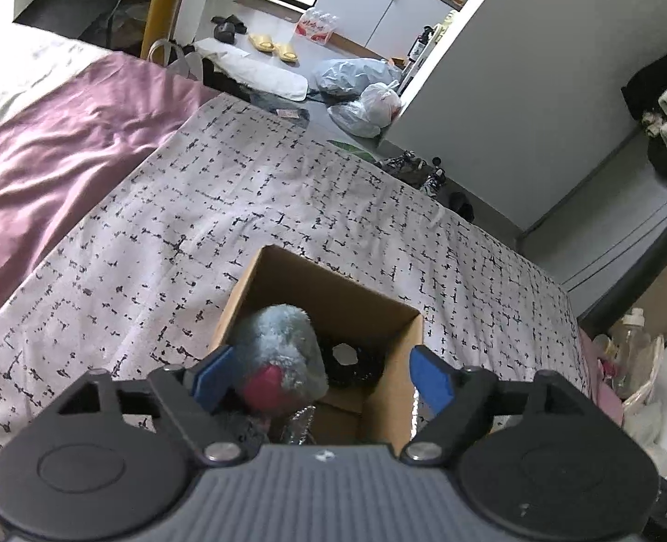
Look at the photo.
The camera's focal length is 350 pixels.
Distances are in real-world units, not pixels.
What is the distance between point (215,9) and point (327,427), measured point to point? ~2.46 m
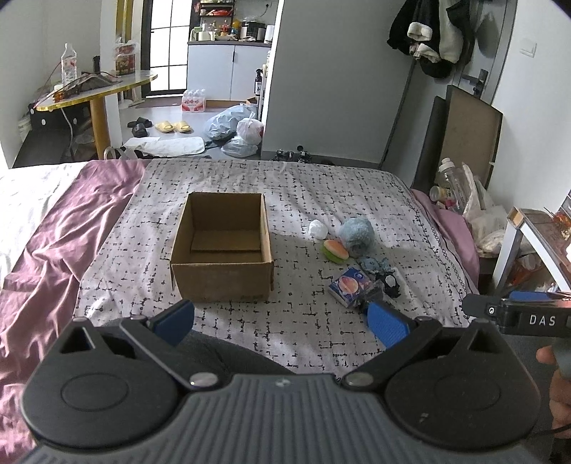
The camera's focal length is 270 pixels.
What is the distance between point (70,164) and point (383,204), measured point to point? ~1.02 m
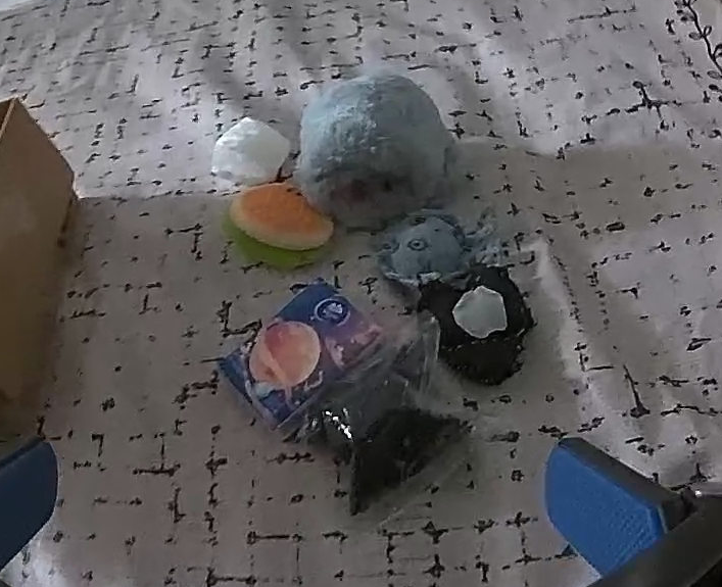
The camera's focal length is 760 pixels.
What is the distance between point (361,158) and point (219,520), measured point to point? ~0.19 m
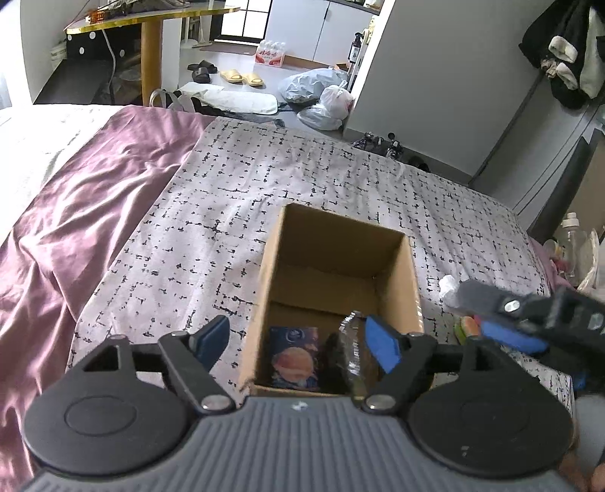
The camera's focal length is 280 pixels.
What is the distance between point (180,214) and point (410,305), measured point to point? ~0.32 m
